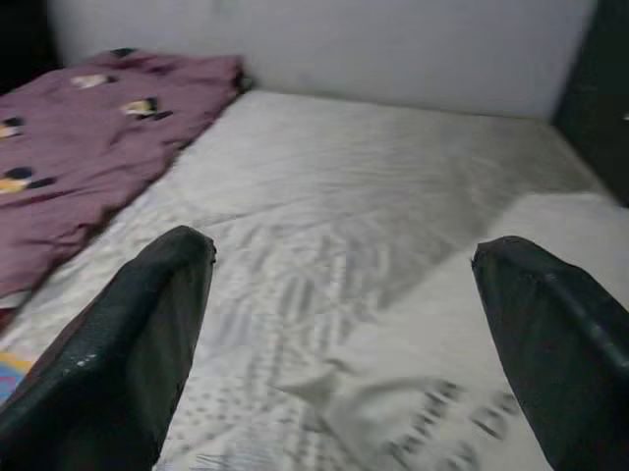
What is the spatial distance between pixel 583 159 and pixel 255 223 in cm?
91.8

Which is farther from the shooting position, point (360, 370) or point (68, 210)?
point (68, 210)

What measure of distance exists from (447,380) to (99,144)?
0.97 metres

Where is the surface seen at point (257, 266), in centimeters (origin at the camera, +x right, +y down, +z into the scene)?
(-9.8, 5.7, 67.9)

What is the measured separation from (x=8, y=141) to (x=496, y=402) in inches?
46.42

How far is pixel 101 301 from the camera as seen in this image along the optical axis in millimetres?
64

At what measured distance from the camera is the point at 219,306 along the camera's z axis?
601 mm

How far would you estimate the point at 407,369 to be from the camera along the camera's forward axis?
1.221 feet

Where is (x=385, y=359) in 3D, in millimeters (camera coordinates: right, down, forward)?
(68, 123, 387)

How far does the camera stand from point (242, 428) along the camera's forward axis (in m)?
0.45

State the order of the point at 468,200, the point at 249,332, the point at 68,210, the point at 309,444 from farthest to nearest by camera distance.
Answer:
the point at 468,200 → the point at 68,210 → the point at 249,332 → the point at 309,444

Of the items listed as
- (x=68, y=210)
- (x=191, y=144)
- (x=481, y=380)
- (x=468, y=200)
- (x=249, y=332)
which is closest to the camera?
(x=481, y=380)

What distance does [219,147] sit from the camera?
1.05 metres

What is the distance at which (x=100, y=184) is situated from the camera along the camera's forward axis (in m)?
0.83

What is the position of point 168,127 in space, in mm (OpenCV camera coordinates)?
(-406, -293, 1092)

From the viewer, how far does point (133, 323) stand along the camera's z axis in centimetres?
6.0

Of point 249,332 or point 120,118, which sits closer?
point 249,332

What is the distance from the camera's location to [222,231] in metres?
0.75

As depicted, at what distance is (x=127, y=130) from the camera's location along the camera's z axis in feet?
3.50

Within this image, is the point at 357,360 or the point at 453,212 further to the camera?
the point at 453,212

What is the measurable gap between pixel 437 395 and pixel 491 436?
5.0cm

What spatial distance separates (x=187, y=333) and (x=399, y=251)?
0.68m

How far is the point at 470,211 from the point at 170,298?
0.87 m
